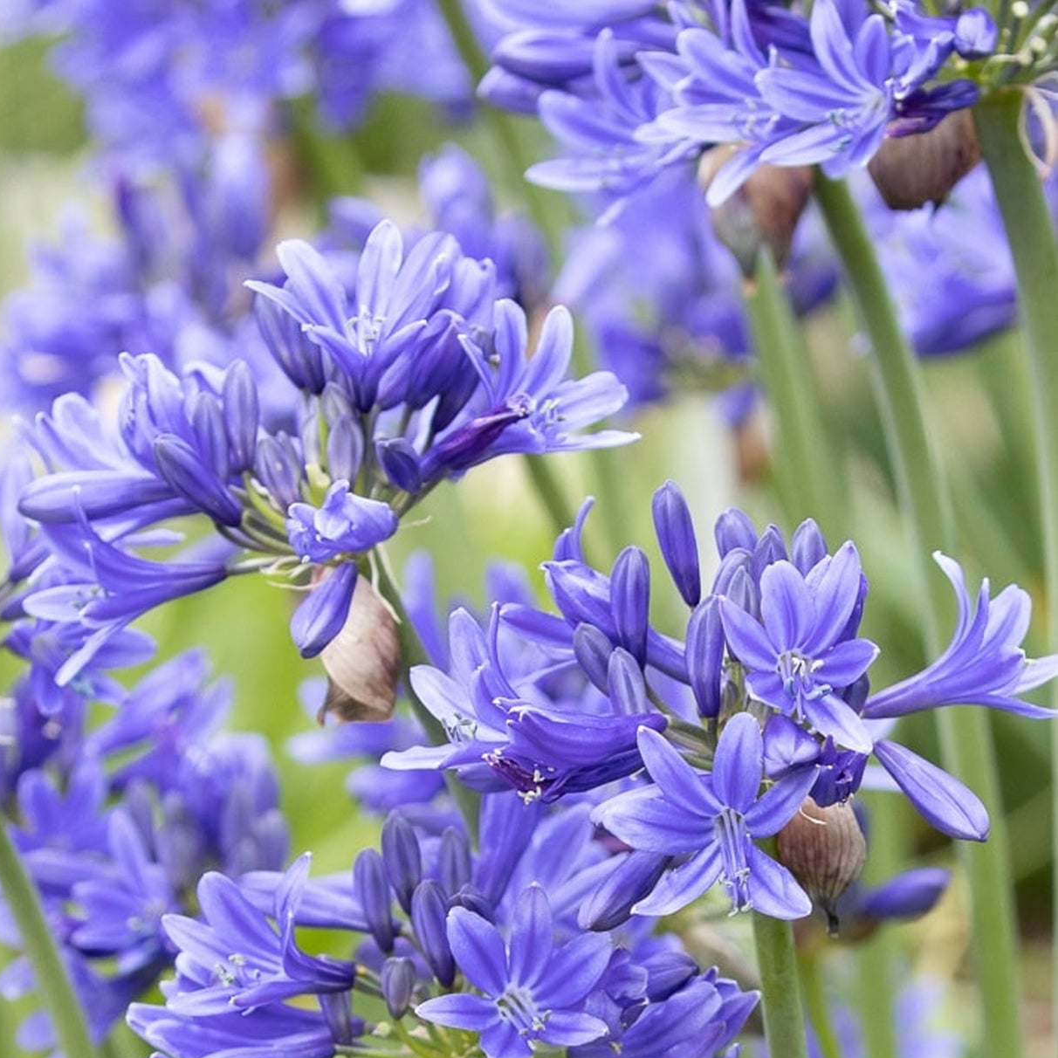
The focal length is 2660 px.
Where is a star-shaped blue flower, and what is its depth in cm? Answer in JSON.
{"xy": [712, 822], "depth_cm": 58.7}
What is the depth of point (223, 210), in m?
1.13
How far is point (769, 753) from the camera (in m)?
0.58
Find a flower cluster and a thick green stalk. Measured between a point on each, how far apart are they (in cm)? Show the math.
Flower cluster: pixel (422, 998), depth ~ 65.0 cm
Thick green stalk: pixel (794, 408), depth ~ 89.3 cm
Gap in the image plane ~ 20.6 cm
Depth gap = 89.3 - 65.0 = 24.3 cm
Total distance = sqrt(gap in the image plane**2 + depth gap**2) = sqrt(20.6**2 + 24.3**2) = 31.9 cm
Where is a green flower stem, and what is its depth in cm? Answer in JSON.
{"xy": [894, 391], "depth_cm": 75.8}
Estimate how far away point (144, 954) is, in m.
0.74
